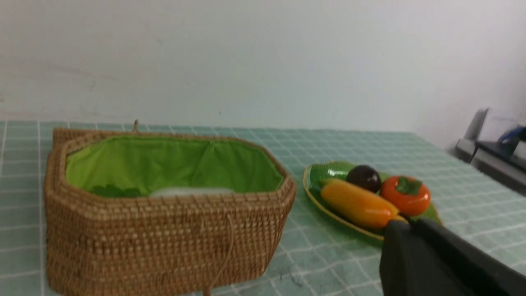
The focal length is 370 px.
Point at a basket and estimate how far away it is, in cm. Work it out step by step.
Position in the image: (143, 246)
Endpoints: (45, 211), (285, 220)
Span in pixels = sqrt((285 - 45)**2 + (220 - 211)**2) = 240 px
Physical span ~ 24.3 cm
Depth = focal length * physical span / span in pixels = 370 * 24.3 / 240 = 37.5 cm
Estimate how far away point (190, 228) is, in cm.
36.7
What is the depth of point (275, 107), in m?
0.933
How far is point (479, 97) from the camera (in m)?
1.277
